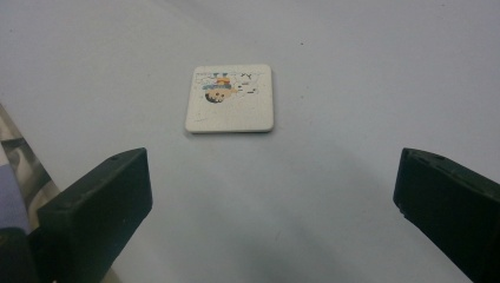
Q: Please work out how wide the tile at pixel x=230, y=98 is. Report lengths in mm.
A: I'd put it at 58 mm.
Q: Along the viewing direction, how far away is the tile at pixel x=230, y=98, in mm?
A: It's about 176 mm away.
